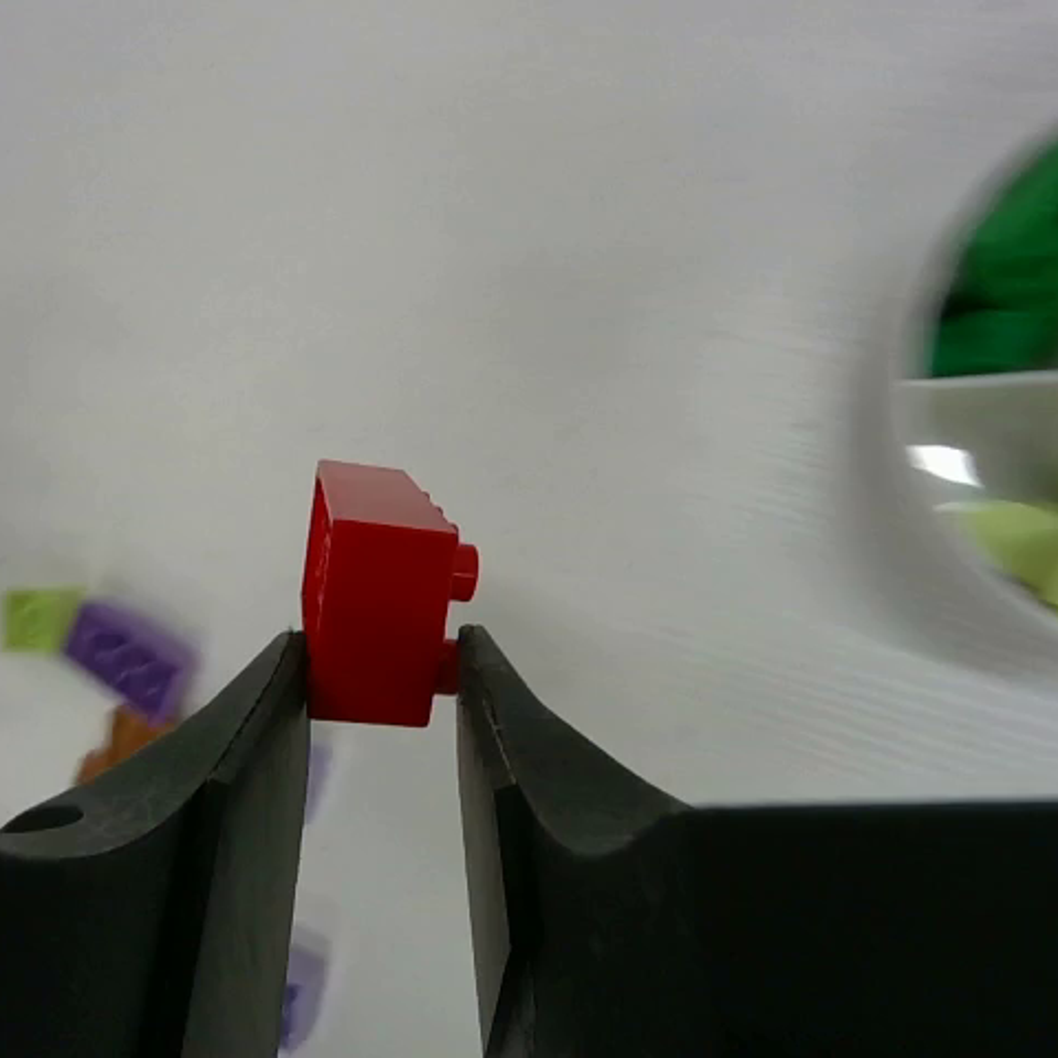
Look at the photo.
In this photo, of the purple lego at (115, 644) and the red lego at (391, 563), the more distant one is the purple lego.
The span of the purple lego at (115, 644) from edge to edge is 1.3in.
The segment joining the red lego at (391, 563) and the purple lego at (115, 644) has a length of 11.7in.
